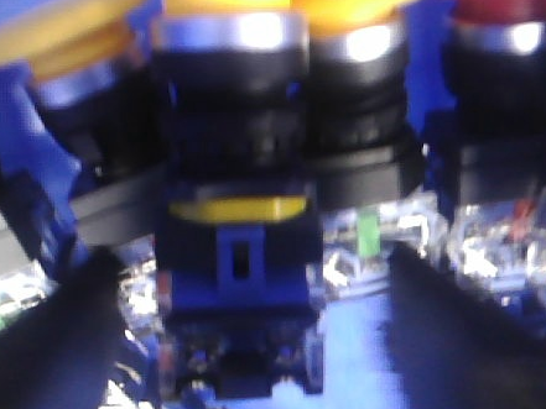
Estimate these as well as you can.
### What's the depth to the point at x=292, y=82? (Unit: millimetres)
Roughly 104 millimetres from the viewpoint.

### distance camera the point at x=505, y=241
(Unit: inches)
The camera is 5.8 inches from the point at x=505, y=241.

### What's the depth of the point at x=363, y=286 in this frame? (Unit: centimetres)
Depth: 14.9 centimetres.

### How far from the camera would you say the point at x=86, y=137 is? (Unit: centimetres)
That's 12.5 centimetres.

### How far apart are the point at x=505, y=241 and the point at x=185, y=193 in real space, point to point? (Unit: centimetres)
Just about 8.5 centimetres.

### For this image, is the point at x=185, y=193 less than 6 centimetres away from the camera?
nope

